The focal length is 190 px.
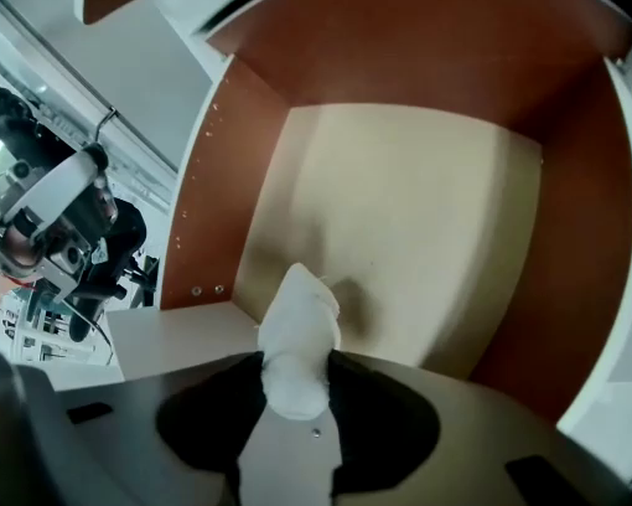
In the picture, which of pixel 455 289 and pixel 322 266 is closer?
pixel 455 289

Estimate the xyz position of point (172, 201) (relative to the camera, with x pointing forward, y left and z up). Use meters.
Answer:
(0.142, 0.130, 0.049)

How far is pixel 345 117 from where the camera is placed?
17.7 cm

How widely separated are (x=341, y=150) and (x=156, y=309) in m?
0.25

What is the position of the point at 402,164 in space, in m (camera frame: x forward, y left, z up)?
(0.151, -0.076, 0.078)

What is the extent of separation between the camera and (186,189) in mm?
143

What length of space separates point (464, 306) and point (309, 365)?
0.409ft

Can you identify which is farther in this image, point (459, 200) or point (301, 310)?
point (459, 200)

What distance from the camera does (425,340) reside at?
135 millimetres

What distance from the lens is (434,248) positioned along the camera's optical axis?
0.14 metres

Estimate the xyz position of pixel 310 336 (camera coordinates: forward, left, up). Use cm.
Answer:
(9.8, 0.3, -4.6)

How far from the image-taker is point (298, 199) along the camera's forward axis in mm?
197

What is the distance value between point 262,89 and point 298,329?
0.777 ft

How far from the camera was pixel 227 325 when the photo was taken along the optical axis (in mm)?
183

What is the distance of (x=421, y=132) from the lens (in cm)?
14.2

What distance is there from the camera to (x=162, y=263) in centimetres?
14.7

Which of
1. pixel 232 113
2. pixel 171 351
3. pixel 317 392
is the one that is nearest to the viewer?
pixel 317 392

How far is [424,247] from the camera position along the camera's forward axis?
5.58 inches

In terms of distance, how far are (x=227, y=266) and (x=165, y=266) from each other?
0.08m

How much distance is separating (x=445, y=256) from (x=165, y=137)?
614 mm

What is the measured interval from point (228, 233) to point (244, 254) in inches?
1.49

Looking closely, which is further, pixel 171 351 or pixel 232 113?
pixel 232 113

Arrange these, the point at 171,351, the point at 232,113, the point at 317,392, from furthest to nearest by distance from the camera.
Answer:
the point at 232,113 > the point at 171,351 > the point at 317,392
